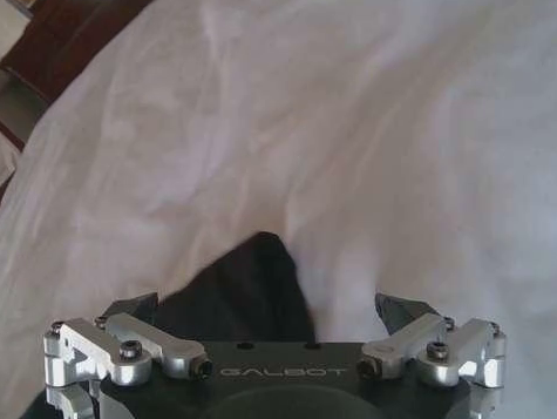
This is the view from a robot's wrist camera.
(1) Tell me how far into the scene the point at (211, 116) sits, measured from the camera. Measure in millimeters. Roughly is fine. Format: JSON
Solution: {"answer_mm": 500}
(2) Depth reading at the point at (195, 34) (millimeters)? Roughly is fine. Format: JSON
Solution: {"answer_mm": 723}
(3) which of the point at (545, 22) and the point at (131, 137) does the camera see from farther away
Format: JSON
Solution: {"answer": "point at (131, 137)"}
(4) Need the closer of the point at (433, 59) and the point at (111, 105) to the camera. Format: JSON
Solution: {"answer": "point at (433, 59)"}
(5) If I'm looking through this camera, how far away is the point at (63, 308) (millimeters)? Roughly is fine. Format: JSON
Solution: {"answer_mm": 478}
